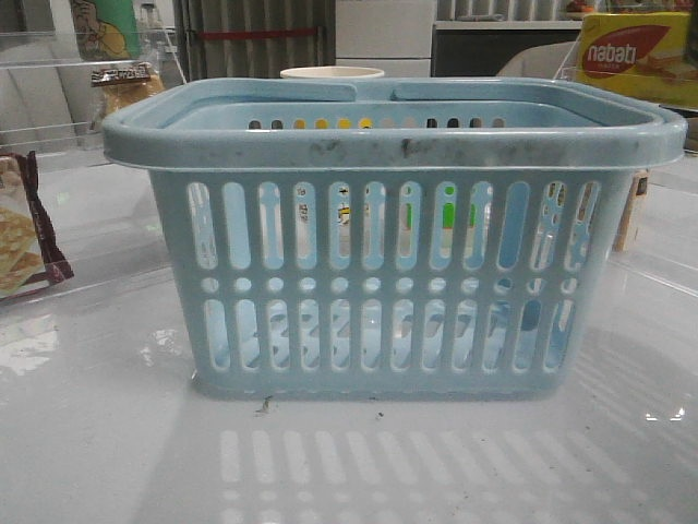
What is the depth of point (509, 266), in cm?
30.8
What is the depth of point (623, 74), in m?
0.617
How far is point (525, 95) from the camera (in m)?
0.454
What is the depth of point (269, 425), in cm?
33.8
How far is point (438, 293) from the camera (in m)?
0.315
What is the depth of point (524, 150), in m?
0.258
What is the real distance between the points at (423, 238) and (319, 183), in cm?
6.6
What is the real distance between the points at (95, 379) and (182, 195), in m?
0.171
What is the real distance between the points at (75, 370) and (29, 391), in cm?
3.1
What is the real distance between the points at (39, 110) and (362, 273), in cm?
155.3
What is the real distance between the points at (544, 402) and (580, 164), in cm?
17.0
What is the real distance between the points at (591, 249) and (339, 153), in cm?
15.7
